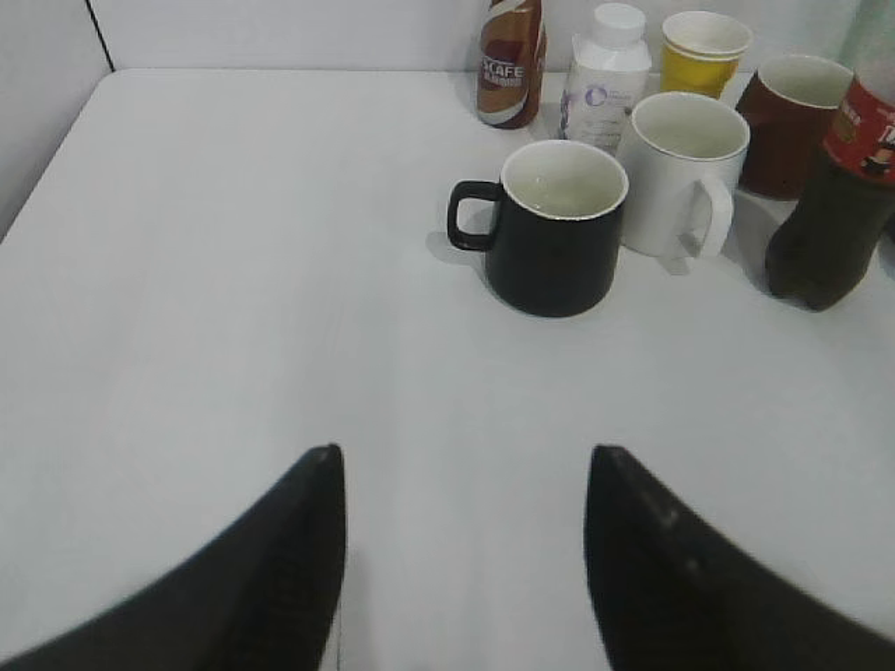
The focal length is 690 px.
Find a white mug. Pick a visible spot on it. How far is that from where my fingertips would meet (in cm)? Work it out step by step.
Where the fingertips would meet: at (460, 493), depth ≈ 12.0 cm
White mug: at (685, 140), depth ≈ 51.2 cm
Forward = object depth − fingertip depth = 51.2 − 12.0 = 39.2 cm
Right of the fingertips ≈ 17.4 cm
Down from the fingertips ≈ -15.9 cm
Total distance = √(forward² + right² + down²) = √(39.2² + 17.4² + (-15.9)²) = 45.7 cm
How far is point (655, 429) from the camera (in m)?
0.40
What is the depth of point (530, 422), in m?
0.41
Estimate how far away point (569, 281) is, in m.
0.44
